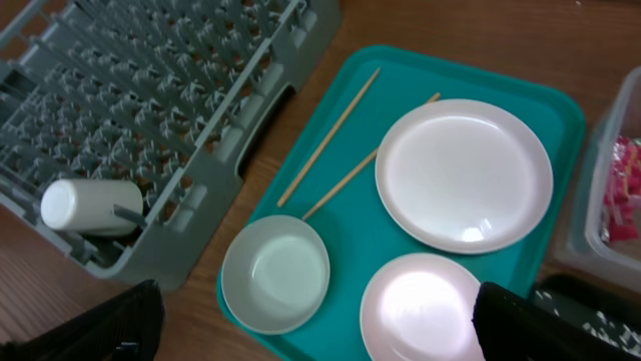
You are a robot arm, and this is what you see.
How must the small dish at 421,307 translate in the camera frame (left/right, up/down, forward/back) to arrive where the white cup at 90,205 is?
left: 14.2 in / up: 3.9 in / forward: 1.6 in
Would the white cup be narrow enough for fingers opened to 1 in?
no
